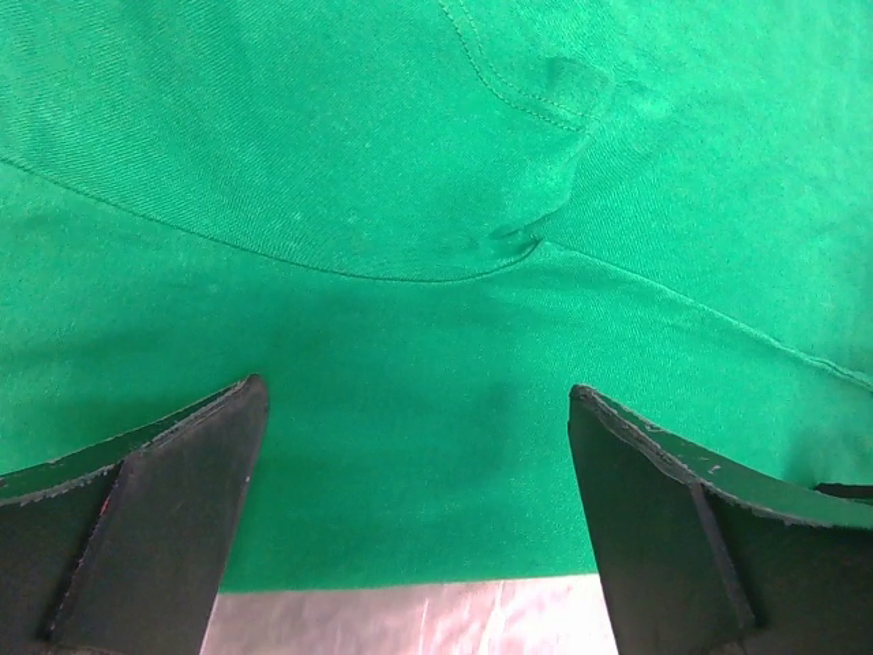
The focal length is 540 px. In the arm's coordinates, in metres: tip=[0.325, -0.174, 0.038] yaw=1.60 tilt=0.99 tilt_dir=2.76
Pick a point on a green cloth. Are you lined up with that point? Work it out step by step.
Green cloth: at (431, 214)
Spot straight below the gripper: (375, 385)
Error right in the picture ≈ 0.018 m
Error up in the picture ≈ 0.057 m
Picture right, in the arm's axes = (cos(yaw), sin(yaw)) = (cos(1.60), sin(1.60)) = (-0.029, 1.000)
Picture up, in the arm's axes = (-sin(yaw), cos(yaw)) = (-1.000, -0.029)
Move = error right * picture right + error up * picture up = 0.018 * (-0.029, 1.000) + 0.057 * (-1.000, -0.029) = (-0.058, 0.016) m
Goal = tip + move = (0.325, -0.174) + (-0.058, 0.016) = (0.267, -0.158) m
Distance to move = sqrt((-0.058)^2 + 0.016^2) = 0.060 m
Lined up (within 0.02 m)? 0.060 >= 0.02, so no
